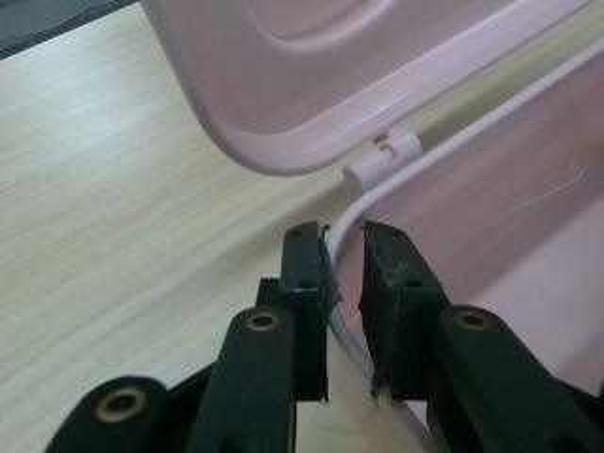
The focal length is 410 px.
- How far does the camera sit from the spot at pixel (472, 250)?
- 220 mm
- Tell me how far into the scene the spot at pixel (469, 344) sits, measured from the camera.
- 61 mm
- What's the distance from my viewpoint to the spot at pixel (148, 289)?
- 221 mm
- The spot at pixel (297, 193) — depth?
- 245 mm
